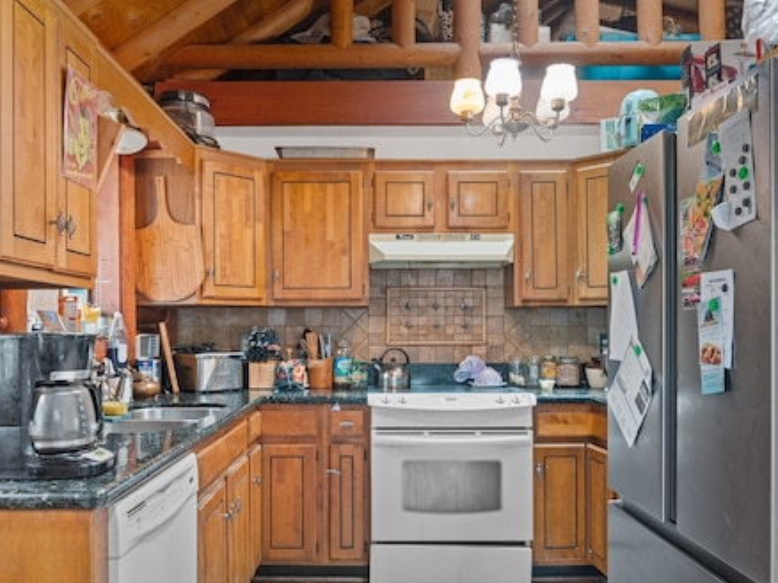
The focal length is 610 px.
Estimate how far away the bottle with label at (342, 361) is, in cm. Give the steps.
Edges: (342, 339), (342, 388)
Real span: about 29.3 cm
Span in the image = 388 - 339 = 49 px
Depth = focal length * real span / span in the image = 610 * 29.3 / 49 = 364.8 cm
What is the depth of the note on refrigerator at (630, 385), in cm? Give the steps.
Edges: (636, 336), (628, 446)
Real span: about 33.0 cm
Span in the image = sqrt((636 - 628)^2 + (446 - 336)^2) = 110 px
Depth = focal length * real span / span in the image = 610 * 33.0 / 110 = 183.0 cm
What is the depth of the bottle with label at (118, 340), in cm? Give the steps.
Edges: (116, 311), (118, 368)
Real span: about 26.1 cm
Span in the image = sqrt((118 - 116)^2 + (368 - 311)^2) = 57 px
Depth = focal length * real span / span in the image = 610 * 26.1 / 57 = 279.3 cm
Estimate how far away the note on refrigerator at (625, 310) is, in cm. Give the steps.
Edges: (623, 269), (622, 360)
Real span: about 28.2 cm
Span in the image = sqrt((623 - 622)^2 + (360 - 269)^2) = 91 px
Depth = focal length * real span / span in the image = 610 * 28.2 / 91 = 189.0 cm
